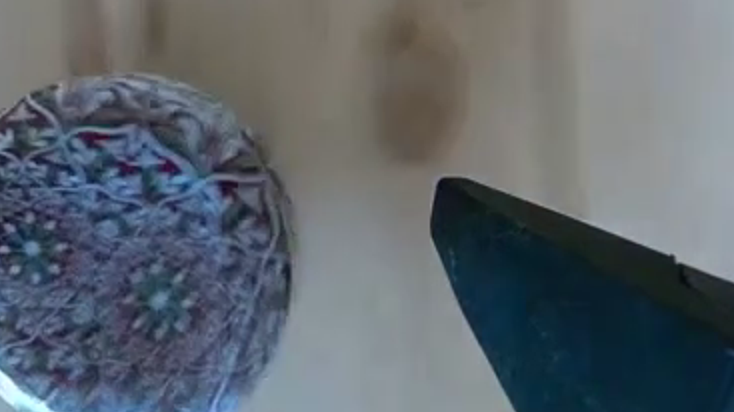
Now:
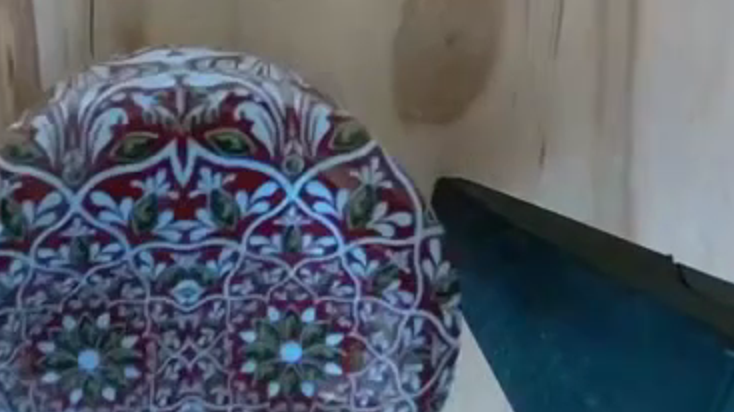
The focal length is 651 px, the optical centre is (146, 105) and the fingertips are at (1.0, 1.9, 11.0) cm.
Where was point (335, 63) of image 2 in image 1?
[331, 112]
